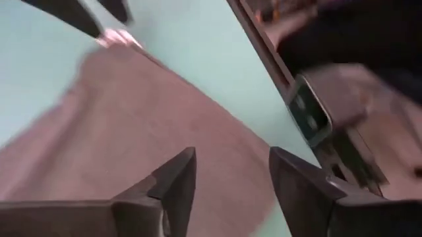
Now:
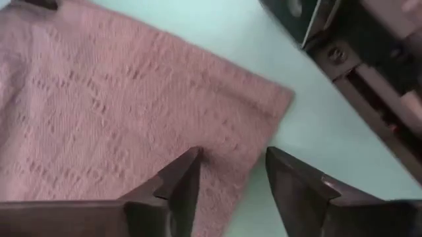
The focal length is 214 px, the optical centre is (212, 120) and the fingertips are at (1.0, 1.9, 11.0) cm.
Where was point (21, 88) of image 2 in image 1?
[90, 109]
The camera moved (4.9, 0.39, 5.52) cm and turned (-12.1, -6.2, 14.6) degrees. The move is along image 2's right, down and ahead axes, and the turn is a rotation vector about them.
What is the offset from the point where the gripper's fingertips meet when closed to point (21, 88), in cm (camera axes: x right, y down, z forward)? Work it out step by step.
Same point in image 1: (90, 109)
Lens distortion: small
With the camera's turn undone = (90, 109) rotated by (12.1, 6.2, -14.6) degrees = (113, 93)
Parallax in x = 113 − 21 = 92 px
Pixels from centre = 113 − 212 = -99 px
Depth = (focal length × move right − pixels from centre × move ahead) ÷ parallax = (214 × 4.9 − (-99) × 5.52) ÷ 92 = (1048.6 − (-546.48)) ÷ 92 = 1595.08 ÷ 92 = 17.3 cm
Right of the camera ≈ -15.7 cm
Down from the camera ≈ -2.6 cm
Offset = (right, down, depth) − fingertips = (-15.7, -2.6, 17.3) − (1.0, 1.9, 11.0) = (-16.7, -4.5, 6.3) cm
Between the fingers? no
